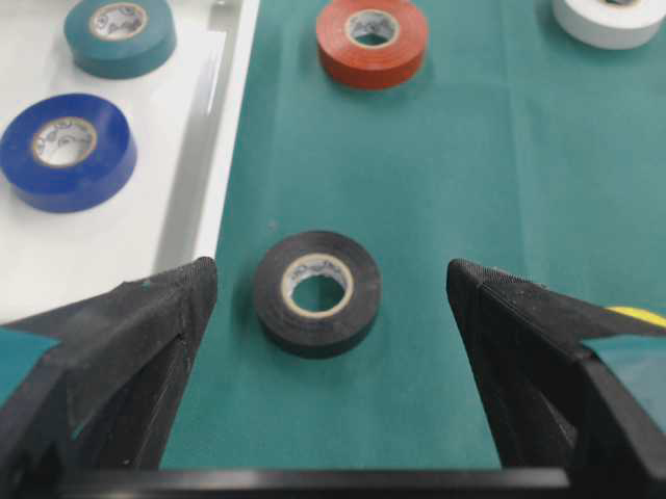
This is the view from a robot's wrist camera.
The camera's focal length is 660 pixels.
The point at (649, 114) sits 41.9 cm from the camera.
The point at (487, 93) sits 42.9 cm from the camera.
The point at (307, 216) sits 38.1 cm from the camera.
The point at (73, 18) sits 43.3 cm from the camera.
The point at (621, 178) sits 39.3 cm from the camera.
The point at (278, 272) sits 34.2 cm from the camera.
